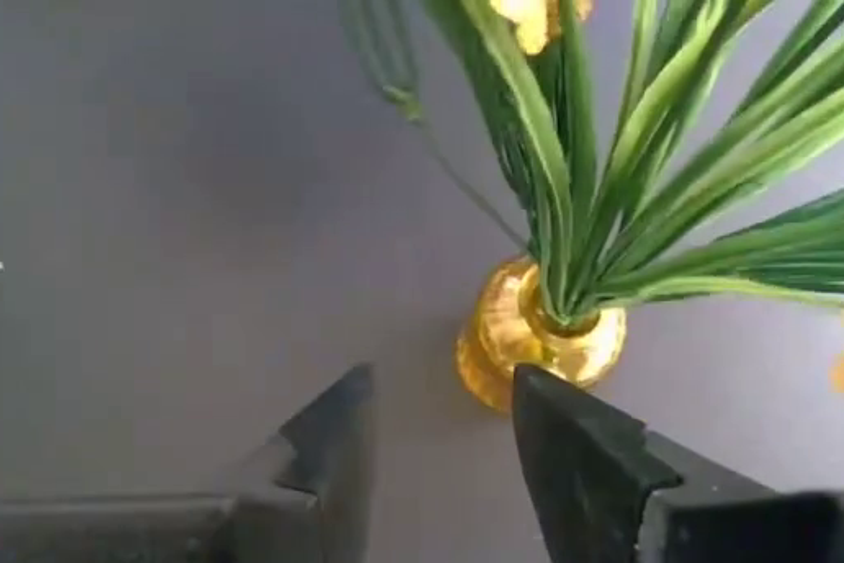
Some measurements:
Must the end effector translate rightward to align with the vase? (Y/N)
Y
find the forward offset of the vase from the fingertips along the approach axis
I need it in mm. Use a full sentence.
Along the gripper's pointing direction, the vase lies ahead of the fingertips by 84 millimeters.
